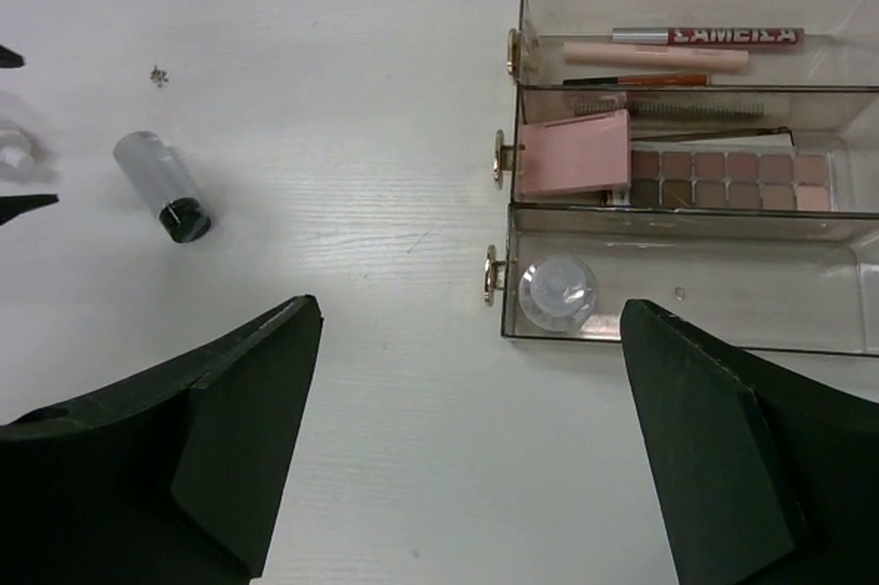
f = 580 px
Question: Suppose the picture is spun 180°: on which side of the small round compact seen at [559, 291] does the brown palette seen at [730, 180] land, left or right?
Answer: left

Question: If the camera were centred on the pink square seen at [575, 153] and should pan to centre the brown palette seen at [730, 180], which pan direction would be an error, right or left?
Answer: left

